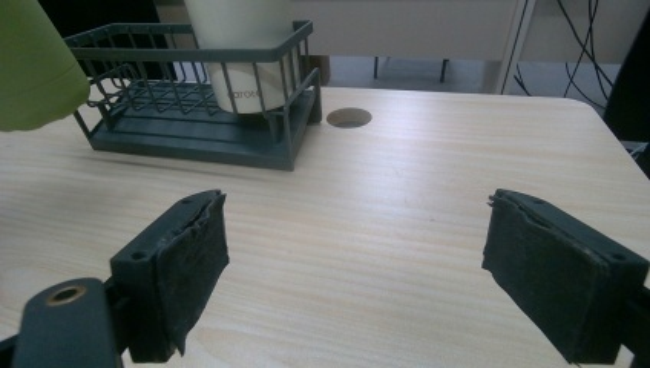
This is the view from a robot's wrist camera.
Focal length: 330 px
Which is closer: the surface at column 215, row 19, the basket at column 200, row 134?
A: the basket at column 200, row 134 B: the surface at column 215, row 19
B: the surface at column 215, row 19
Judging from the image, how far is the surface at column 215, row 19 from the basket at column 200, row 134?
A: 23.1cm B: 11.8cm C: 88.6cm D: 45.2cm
B: 11.8cm
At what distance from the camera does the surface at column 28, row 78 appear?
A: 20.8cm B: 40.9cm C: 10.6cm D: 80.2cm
A: 20.8cm
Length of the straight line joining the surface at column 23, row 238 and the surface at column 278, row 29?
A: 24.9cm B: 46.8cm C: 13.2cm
A: 24.9cm
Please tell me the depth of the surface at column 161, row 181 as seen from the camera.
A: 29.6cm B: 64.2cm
A: 29.6cm
